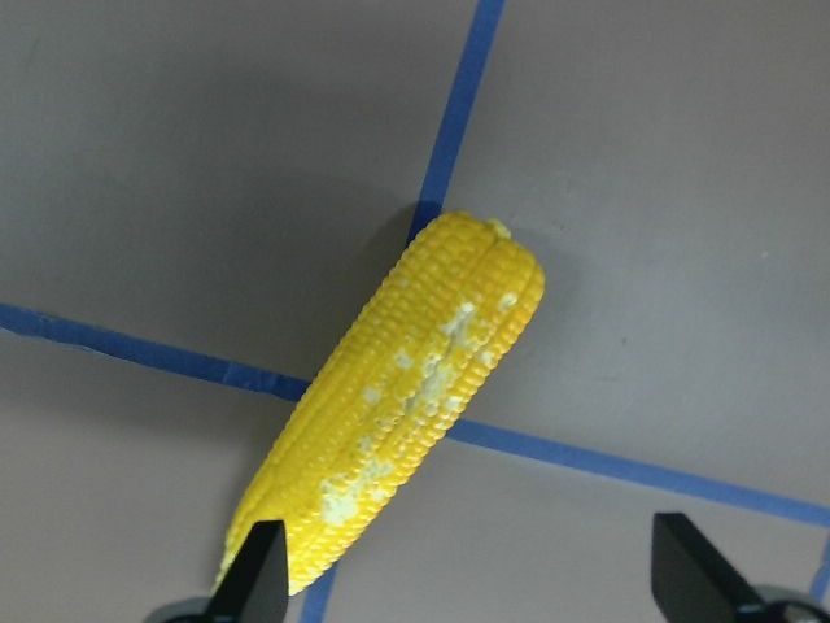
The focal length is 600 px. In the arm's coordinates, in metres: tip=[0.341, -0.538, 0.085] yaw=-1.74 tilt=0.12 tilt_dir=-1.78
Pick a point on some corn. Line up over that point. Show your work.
Corn: pixel (402, 417)
Spot straight below the gripper: (435, 455)
Error right in the image ≈ -0.012 m
Error up in the image ≈ 0.017 m
Image right, in the arm's axes = (cos(yaw), sin(yaw)) = (cos(-1.74), sin(-1.74)) = (-0.168, -0.986)
Image up, in the arm's axes = (-sin(yaw), cos(yaw)) = (0.986, -0.168)
Move = error right × image right + error up × image up = -0.012 × (-0.168, -0.986) + 0.017 × (0.986, -0.168) = (0.019, 0.009) m
New position = tip + move = (0.341, -0.538) + (0.019, 0.009) = (0.360, -0.529) m
Distance to move = √(0.019² + 0.009²) = 0.021 m
Lined up before the move (within 0.02 m)? 0.021 ≥ 0.02, so no
